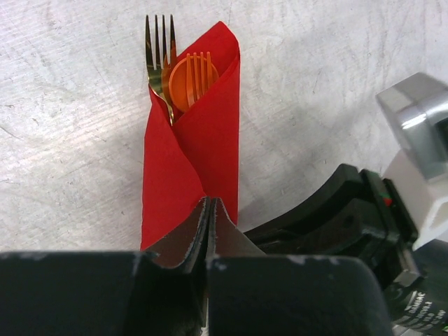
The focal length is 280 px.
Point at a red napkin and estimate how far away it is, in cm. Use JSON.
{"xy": [190, 164], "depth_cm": 19.6}
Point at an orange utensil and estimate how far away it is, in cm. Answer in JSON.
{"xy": [194, 73], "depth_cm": 21.1}
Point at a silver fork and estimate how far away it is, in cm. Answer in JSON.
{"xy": [159, 73], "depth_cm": 21.0}
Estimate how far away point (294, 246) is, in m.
0.159
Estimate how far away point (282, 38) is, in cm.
24.2
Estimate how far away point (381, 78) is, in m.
0.280
